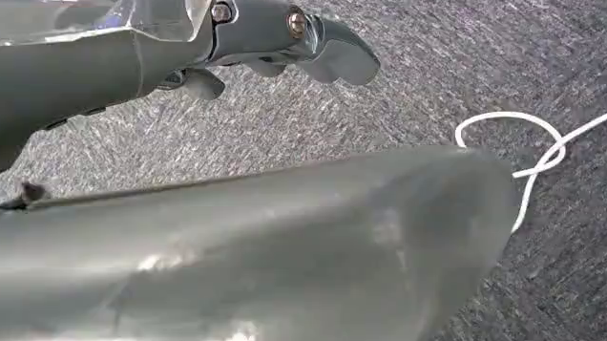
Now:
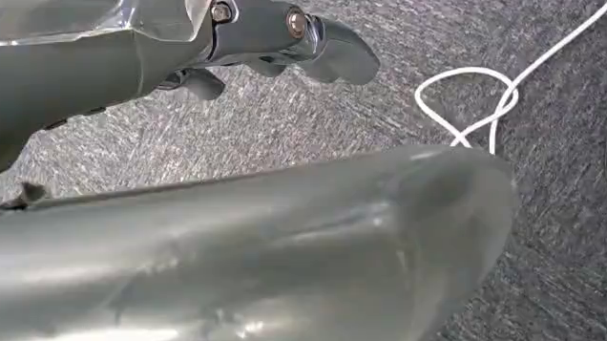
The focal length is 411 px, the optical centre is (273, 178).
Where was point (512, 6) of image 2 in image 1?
[579, 56]
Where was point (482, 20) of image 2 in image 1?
[543, 65]
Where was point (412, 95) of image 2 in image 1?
[452, 130]
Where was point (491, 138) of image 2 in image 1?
[527, 191]
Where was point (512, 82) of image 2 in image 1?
[561, 137]
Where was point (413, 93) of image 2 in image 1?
[454, 127]
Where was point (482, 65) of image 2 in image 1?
[533, 113]
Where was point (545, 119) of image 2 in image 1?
[588, 183]
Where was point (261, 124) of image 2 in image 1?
[288, 126]
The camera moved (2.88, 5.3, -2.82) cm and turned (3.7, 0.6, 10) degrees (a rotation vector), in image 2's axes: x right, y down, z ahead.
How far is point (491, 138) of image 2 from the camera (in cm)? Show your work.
Same point in image 1: (527, 191)
Lens distortion: small
Corrected for the turn = (527, 191) rotated by (-3.7, -0.6, -10) degrees = (522, 174)
Shift in y = 174 - 138 = 36 px
Pixels from centre = 174 - 178 = -4 px
Depth = (focal length * move down - pixels from centre * move ahead) / shift = (411 * 5.3 - (-4) * (-2.82)) / 36 = (2178.3 - 11.28) / 36 = 2167.02 / 36 = 60.2 cm
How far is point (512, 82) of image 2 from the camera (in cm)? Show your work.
Same point in image 1: (561, 137)
Lens distortion: small
Corrected for the turn = (561, 137) rotated by (-3.7, -0.6, -10) degrees = (543, 116)
Shift in y = 116 - 82 = 34 px
Pixels from centre = 116 - 178 = -62 px
Depth = (focal length * move down - pixels from centre * move ahead) / shift = (411 * 5.3 - (-62) * (-2.82)) / 34 = (2178.3 - 174.84) / 34 = 2003.46 / 34 = 58.9 cm
